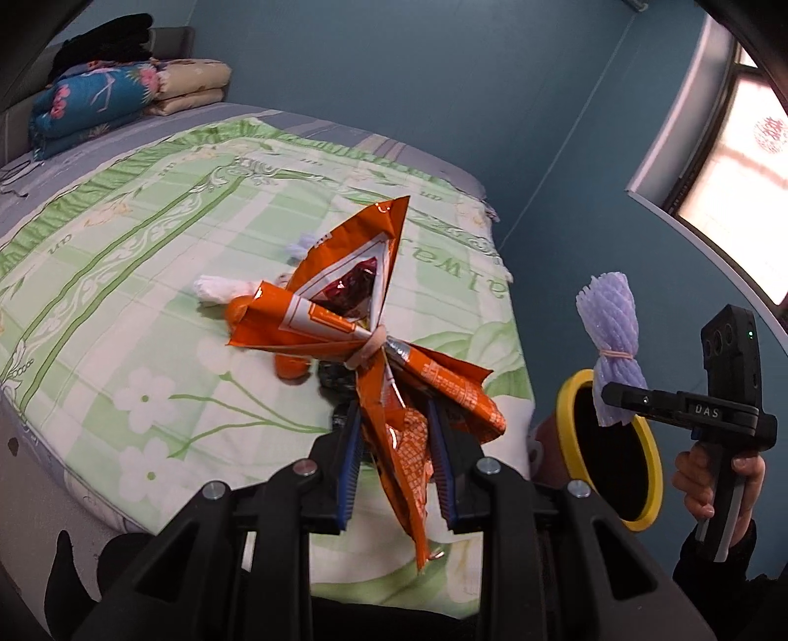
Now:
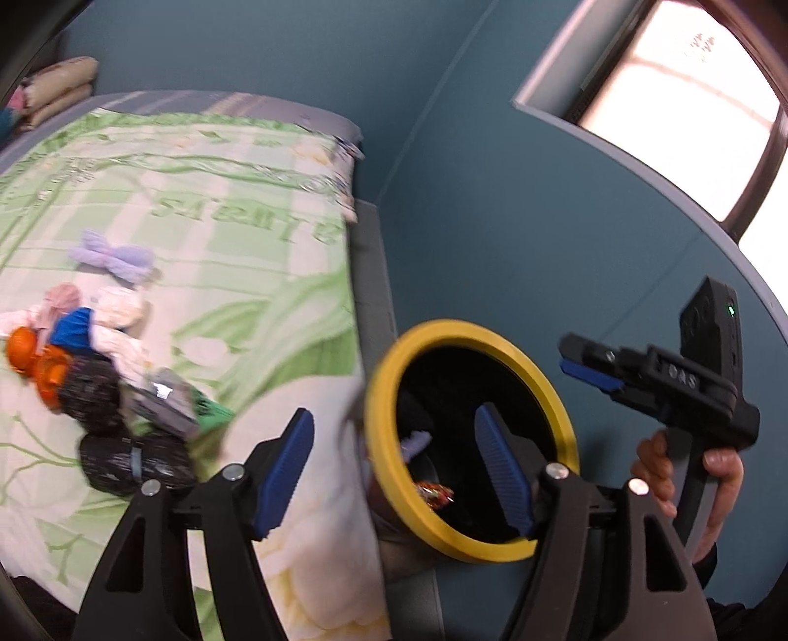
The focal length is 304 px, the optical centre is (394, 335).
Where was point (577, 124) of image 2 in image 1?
[677, 214]
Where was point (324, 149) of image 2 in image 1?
[480, 212]
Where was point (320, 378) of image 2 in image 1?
[511, 398]
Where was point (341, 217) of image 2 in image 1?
[505, 278]
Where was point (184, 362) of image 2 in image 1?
hidden
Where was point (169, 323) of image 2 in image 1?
[402, 335]
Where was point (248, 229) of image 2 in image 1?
[443, 273]
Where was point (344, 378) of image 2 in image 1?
[525, 401]
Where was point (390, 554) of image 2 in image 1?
hidden
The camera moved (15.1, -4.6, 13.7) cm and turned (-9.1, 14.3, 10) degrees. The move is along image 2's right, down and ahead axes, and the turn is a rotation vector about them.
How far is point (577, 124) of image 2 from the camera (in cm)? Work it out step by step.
Same point in image 1: (677, 214)
Lens distortion: too large to triangulate
Depth by eye ≈ 61.4 cm
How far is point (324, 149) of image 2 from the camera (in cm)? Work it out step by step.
Same point in image 1: (480, 212)
Lens distortion: too large to triangulate
Depth by eye ≈ 66.0 cm
